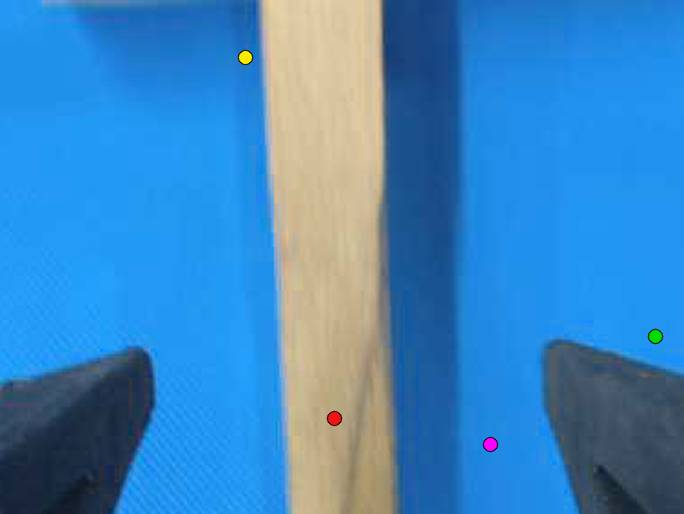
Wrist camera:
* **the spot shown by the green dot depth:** 232 mm
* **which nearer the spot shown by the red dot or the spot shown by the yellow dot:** The spot shown by the red dot
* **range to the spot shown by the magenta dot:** 228 mm
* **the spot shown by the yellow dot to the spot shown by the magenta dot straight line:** 95 mm
